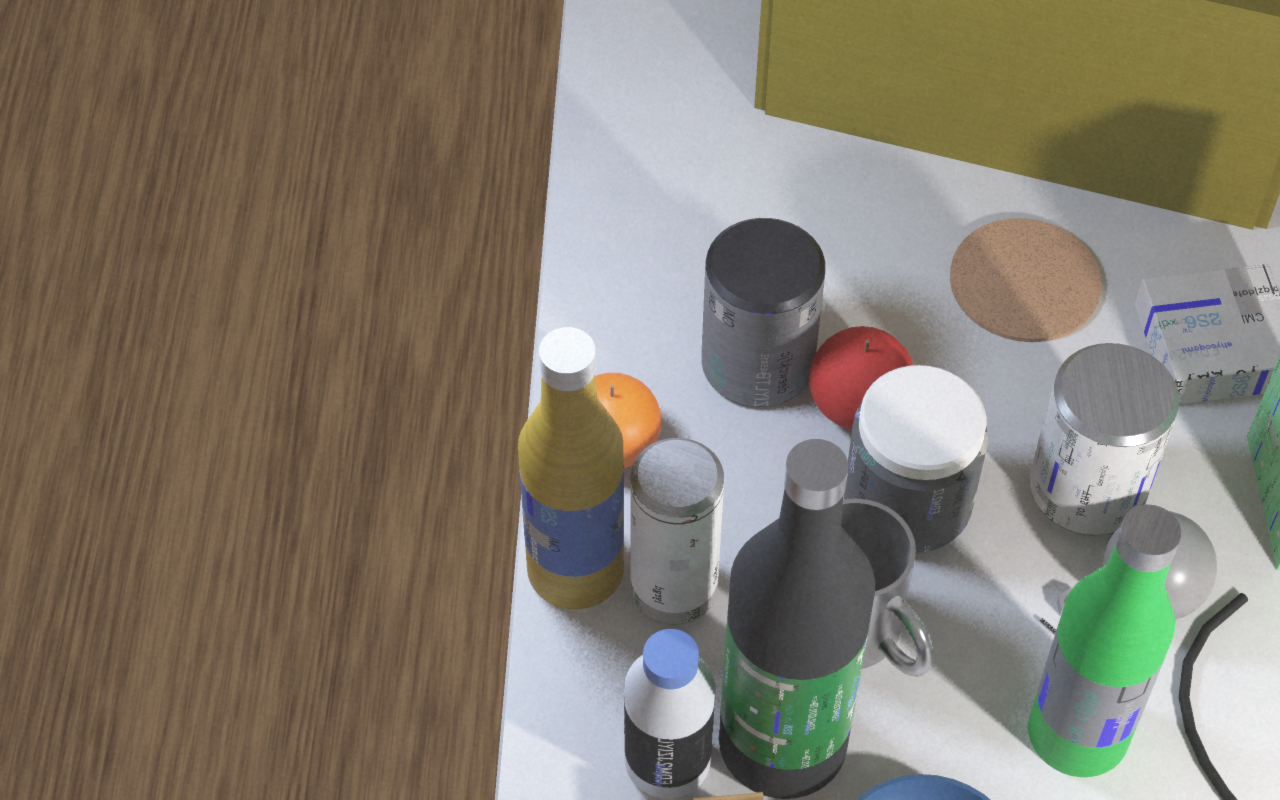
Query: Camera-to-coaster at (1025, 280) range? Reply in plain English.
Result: The coaster at (1025, 280) sits about 1.56 metres away.
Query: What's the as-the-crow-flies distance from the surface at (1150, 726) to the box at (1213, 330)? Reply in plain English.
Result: That's roughly 0.28 metres.
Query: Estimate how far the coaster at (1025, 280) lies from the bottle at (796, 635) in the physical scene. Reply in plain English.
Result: About 0.45 metres, straight-line.
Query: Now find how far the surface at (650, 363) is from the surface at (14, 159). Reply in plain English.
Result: I'd say 1.32 metres.
